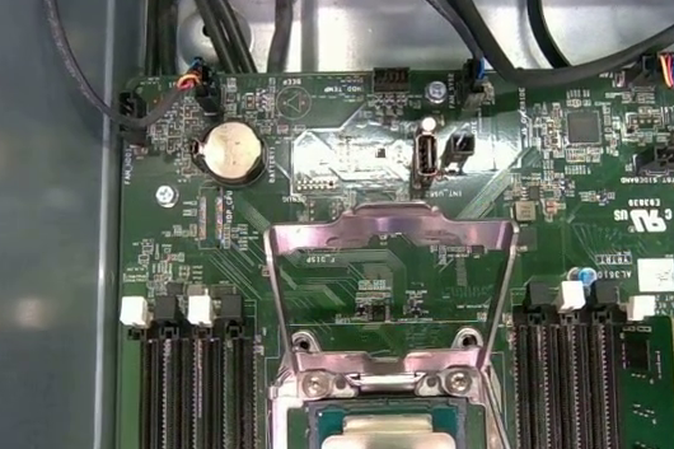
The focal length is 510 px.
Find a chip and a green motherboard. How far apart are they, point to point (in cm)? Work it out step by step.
Chip: pixel (581, 122), depth ≈ 17.8 cm
Green motherboard: pixel (626, 187), depth ≈ 17.6 cm
Gap in the image plane ≈ 2.8 cm
Depth gap = 17.8 - 17.6 = 0.2 cm
Total distance = √(gap in the image plane² + depth gap²) = √(2.8² + 0.2²) = 2.8 cm
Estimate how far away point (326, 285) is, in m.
0.17
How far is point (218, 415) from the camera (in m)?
0.16
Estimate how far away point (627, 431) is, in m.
0.16
